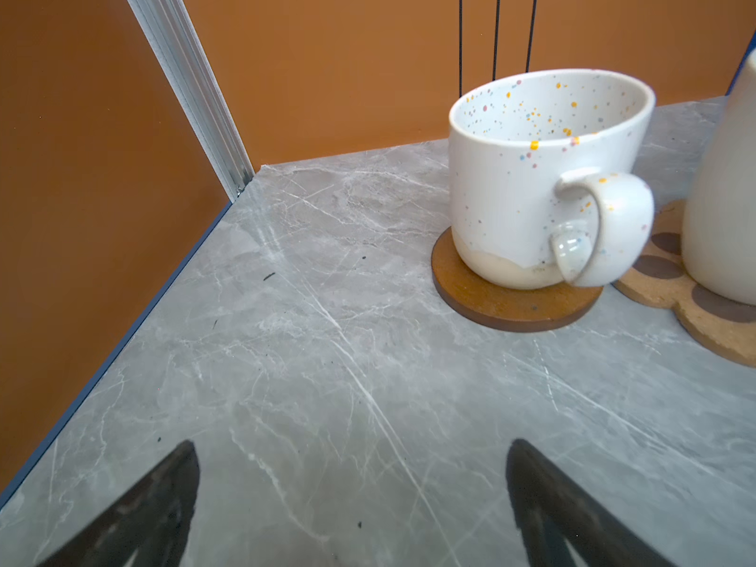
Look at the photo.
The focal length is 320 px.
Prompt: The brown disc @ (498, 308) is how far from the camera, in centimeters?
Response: about 19.8 centimeters

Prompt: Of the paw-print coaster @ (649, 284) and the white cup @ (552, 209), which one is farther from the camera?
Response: the paw-print coaster

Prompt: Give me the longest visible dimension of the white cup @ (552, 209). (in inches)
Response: about 4.6 inches

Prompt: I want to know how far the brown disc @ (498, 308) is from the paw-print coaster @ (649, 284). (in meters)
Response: about 0.089 meters

